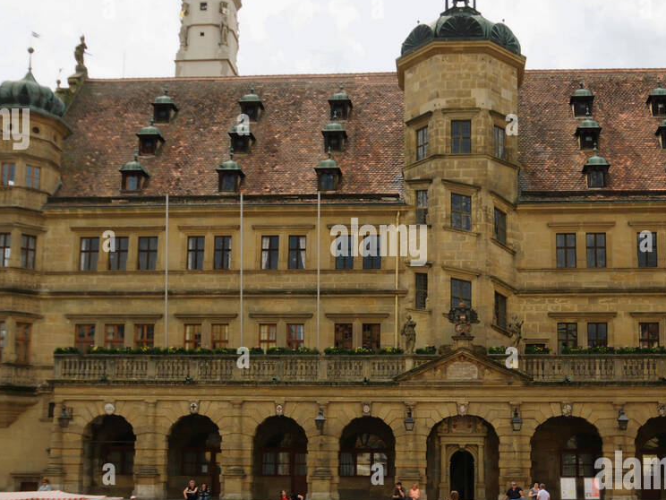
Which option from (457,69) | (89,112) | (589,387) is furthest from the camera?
(89,112)

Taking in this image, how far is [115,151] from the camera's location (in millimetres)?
51746

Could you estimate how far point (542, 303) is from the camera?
4569 cm

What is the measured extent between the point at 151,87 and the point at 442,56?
19.0 meters

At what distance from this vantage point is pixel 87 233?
48.5 m

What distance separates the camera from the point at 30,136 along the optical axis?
48544 millimetres

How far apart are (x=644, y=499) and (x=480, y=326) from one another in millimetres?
10225

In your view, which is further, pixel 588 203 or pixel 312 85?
pixel 312 85

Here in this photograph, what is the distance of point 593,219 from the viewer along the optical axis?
46241 millimetres

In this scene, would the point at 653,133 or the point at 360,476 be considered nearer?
the point at 360,476

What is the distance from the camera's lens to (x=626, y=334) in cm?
4495

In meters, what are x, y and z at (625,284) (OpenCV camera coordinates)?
(14.15, 1.66, 45.44)

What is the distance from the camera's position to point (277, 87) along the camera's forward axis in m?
55.2

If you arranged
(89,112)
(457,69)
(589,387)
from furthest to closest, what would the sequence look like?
(89,112), (457,69), (589,387)

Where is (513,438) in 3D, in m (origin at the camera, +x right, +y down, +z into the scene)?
(7.36, 7.69, 38.28)

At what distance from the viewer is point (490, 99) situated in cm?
4517

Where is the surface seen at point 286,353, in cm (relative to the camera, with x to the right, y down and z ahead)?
(-199, 440, 4045)

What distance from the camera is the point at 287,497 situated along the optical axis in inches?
1436

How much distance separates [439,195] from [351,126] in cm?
999

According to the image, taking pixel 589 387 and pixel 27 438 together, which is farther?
pixel 27 438

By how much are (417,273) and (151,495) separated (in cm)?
1513

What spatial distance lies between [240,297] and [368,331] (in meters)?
6.46

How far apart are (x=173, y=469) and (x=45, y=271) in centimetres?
1266
